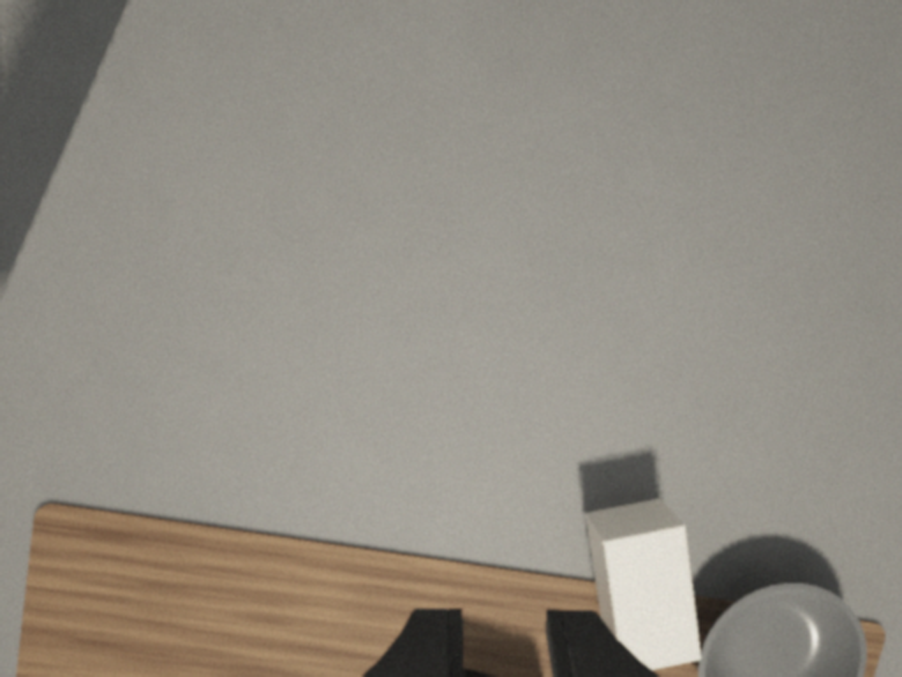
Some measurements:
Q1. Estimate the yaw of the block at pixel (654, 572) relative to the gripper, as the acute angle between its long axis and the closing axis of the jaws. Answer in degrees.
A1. 80 deg.

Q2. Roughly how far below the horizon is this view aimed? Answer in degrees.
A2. 79 deg.

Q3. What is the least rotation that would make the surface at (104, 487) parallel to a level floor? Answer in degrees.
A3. 0 deg.

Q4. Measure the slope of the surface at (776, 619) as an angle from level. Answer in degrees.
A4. 0 deg.

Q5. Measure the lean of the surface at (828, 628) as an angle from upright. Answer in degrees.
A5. 48 deg.

